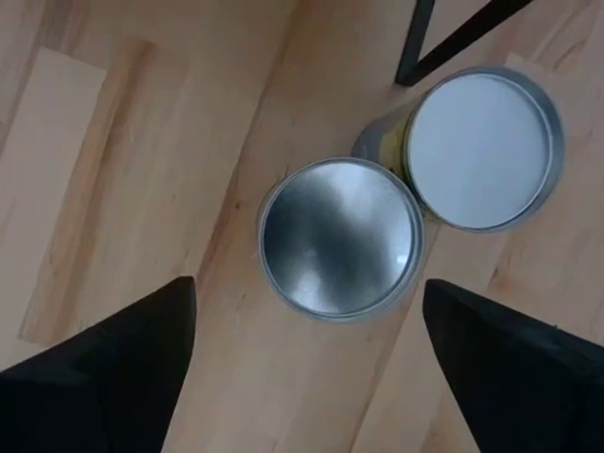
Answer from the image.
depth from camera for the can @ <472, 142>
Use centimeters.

Roughly 16.8 cm from the viewpoint.

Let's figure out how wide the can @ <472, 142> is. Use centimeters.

I'd put it at 7.0 cm.

